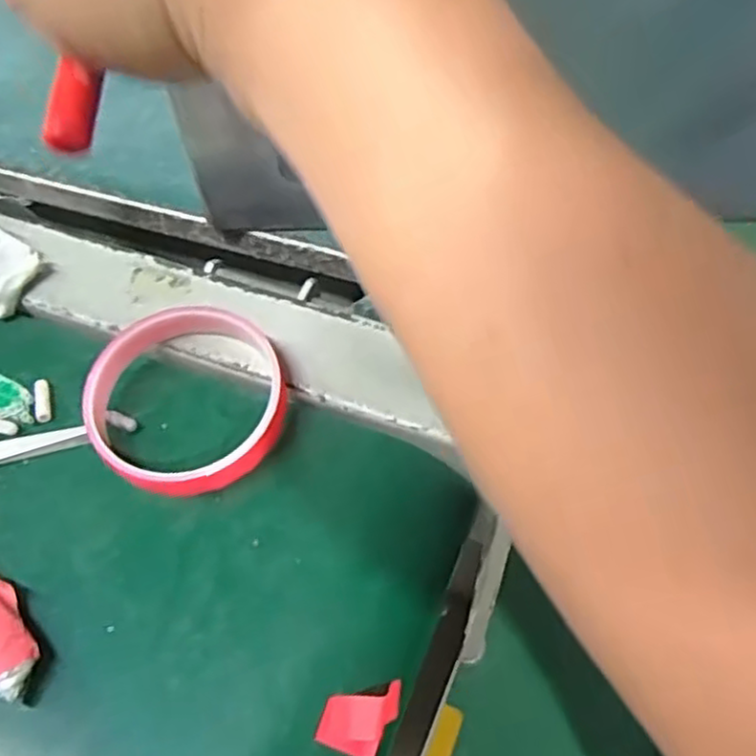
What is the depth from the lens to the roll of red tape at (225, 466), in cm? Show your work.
Edges: (81, 401), (290, 401)
True size across the line of sight ≈ 9.0 cm
Size in the image = 290 − 81 = 209 px
Focal length ≈ 730 px
Depth = focal length × true size / size in the image = 730 × 9.0 / 209 = 31.4 cm
